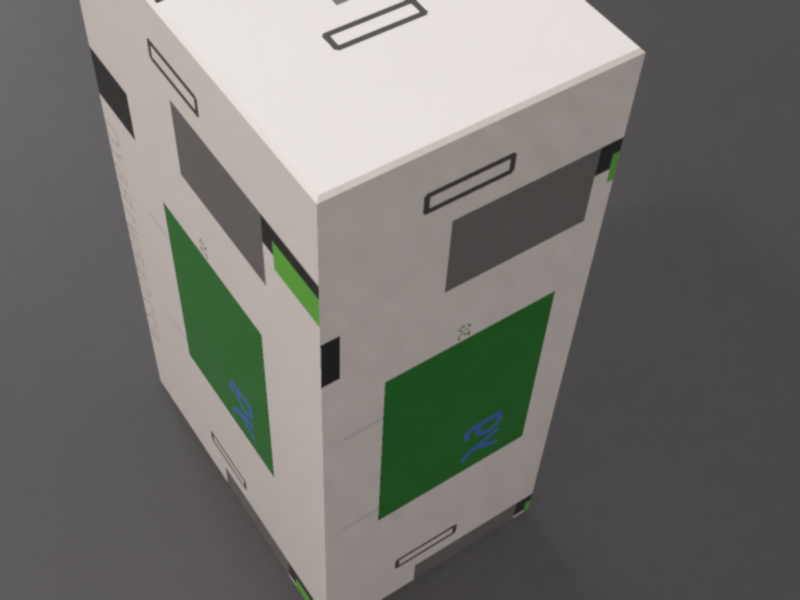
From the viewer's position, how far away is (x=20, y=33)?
17.46 inches

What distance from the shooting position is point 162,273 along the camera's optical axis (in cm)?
28.7

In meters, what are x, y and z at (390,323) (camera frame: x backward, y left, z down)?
(-0.215, 0.002, 0.004)

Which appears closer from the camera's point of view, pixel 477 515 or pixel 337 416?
pixel 337 416

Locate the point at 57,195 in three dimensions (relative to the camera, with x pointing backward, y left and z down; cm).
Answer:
(-39.5, 11.3, -3.4)

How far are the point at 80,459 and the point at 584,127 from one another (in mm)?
191

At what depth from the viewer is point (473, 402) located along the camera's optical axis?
26.0 centimetres

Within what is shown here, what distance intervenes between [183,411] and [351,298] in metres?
0.15

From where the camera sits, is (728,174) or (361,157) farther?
(728,174)

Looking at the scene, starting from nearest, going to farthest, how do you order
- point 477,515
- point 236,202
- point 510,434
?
point 236,202 < point 510,434 < point 477,515

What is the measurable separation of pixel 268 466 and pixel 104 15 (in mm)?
109

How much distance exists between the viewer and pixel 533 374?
268mm

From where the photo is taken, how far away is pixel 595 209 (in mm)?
231

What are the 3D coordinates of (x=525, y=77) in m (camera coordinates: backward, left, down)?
(-0.196, -0.021, -0.036)

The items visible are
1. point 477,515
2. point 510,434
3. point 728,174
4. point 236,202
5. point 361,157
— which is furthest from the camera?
point 728,174

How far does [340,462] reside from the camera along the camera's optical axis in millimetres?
242

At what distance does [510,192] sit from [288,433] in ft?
0.25

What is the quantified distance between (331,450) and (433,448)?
0.04 m

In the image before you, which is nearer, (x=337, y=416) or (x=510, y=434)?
(x=337, y=416)

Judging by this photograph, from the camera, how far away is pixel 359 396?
8.96 inches

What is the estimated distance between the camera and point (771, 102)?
436 millimetres

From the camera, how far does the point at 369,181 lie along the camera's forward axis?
0.18 meters

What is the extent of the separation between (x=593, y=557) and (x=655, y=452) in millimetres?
39
